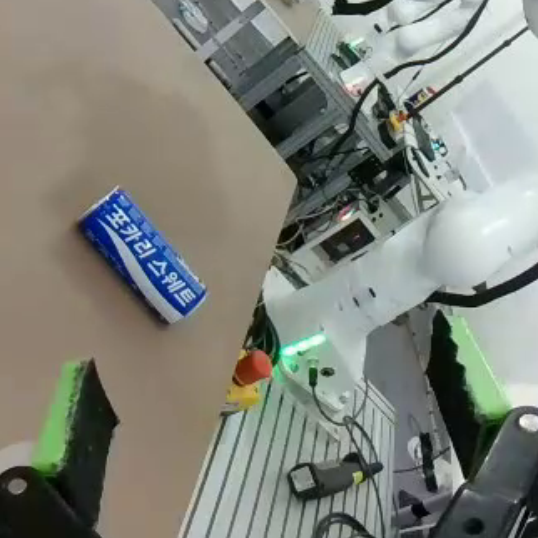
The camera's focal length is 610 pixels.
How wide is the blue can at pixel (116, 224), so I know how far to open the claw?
Roughly 1.9 inches.

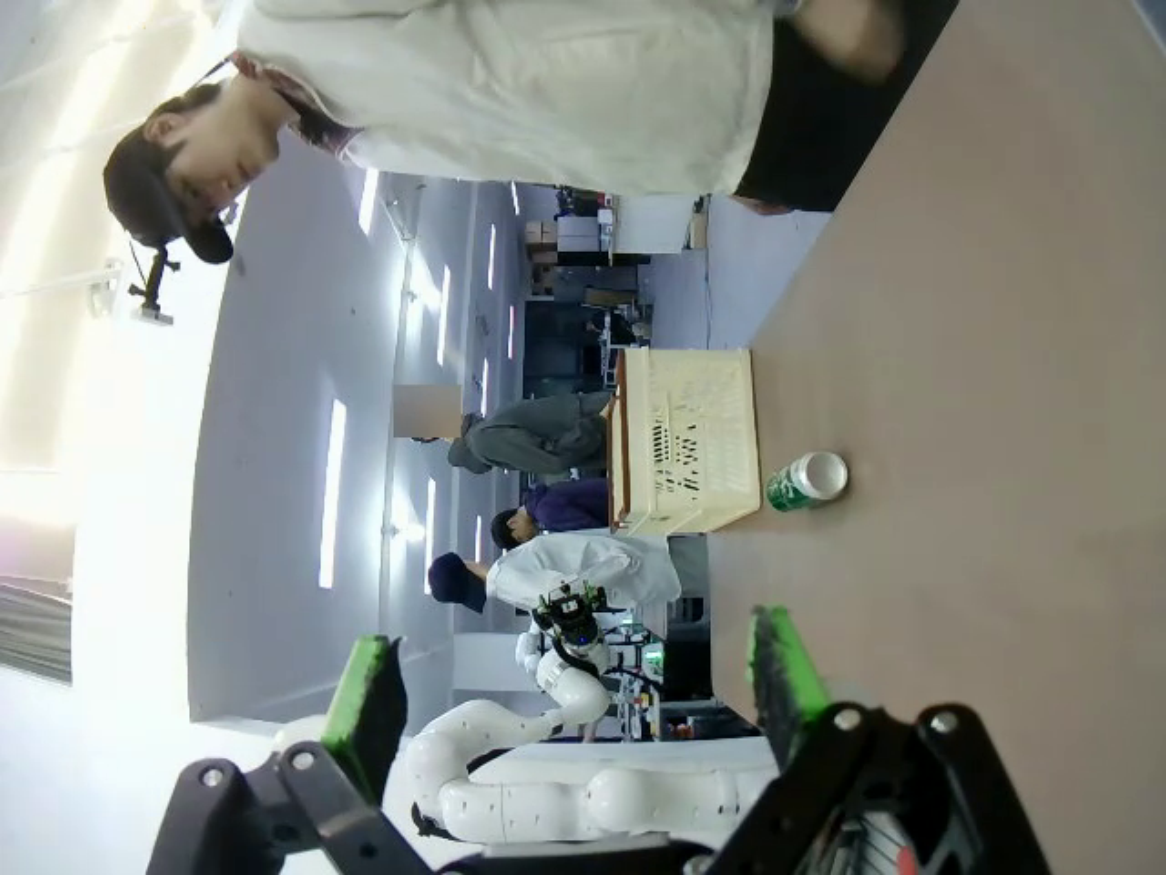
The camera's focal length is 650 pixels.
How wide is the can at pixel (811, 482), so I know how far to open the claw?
Roughly 2.0 inches.

